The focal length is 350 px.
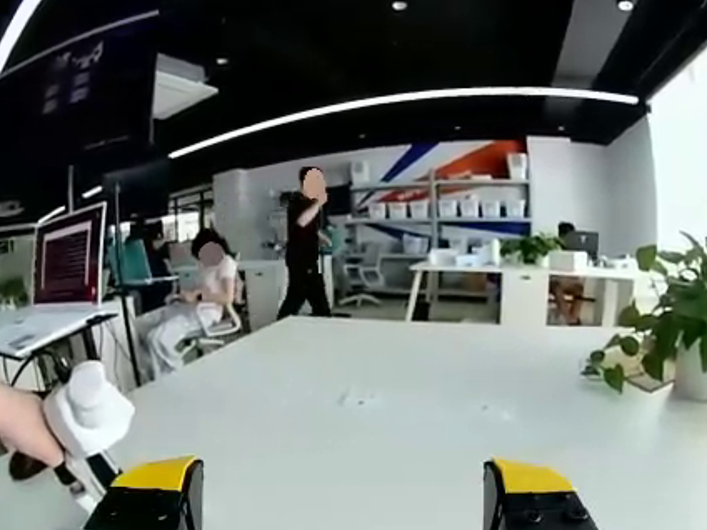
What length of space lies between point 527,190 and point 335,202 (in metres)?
2.90

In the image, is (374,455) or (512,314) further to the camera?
(512,314)

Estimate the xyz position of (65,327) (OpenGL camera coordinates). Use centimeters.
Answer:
(-56.3, -10.3, -51.7)

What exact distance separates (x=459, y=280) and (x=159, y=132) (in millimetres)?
4720

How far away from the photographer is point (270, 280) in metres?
3.96

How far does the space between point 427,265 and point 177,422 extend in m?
3.07

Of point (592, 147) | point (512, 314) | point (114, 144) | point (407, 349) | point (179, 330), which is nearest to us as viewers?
point (114, 144)

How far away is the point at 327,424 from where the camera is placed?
52.0 centimetres

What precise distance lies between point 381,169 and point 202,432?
591.6 cm

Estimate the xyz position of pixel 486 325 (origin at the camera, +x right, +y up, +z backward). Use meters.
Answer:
(0.431, -0.187, -1.078)

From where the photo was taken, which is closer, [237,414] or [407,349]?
[237,414]

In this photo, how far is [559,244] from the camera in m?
3.00

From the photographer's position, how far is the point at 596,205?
438.9 cm

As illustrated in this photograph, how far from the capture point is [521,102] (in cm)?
433.3

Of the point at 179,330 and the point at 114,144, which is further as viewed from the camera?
the point at 179,330

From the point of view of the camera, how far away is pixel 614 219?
4.15 m

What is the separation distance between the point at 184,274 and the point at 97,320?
2.43 m

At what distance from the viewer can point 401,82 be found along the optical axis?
380.7cm

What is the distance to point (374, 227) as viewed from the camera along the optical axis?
238.09 inches

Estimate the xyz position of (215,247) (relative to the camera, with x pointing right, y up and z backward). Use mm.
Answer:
(-1031, 151, -2533)

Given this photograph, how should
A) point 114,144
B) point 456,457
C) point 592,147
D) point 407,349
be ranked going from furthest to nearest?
point 592,147, point 407,349, point 114,144, point 456,457

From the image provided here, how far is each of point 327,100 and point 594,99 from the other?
11.596 feet

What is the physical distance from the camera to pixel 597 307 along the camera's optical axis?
10.223 ft
